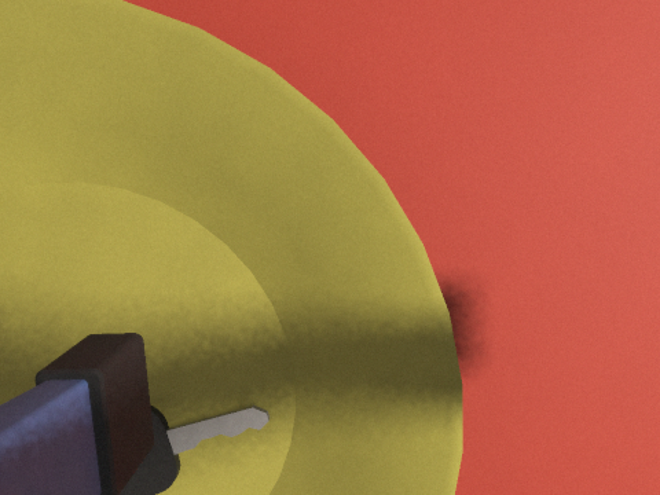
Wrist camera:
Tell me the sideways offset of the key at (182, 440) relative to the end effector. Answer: left 6.5 centimetres
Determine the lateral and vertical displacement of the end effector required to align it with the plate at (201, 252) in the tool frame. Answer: left 5.9 centimetres, up 1.3 centimetres
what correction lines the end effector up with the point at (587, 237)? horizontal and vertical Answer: right 4.2 centimetres, up 1.6 centimetres
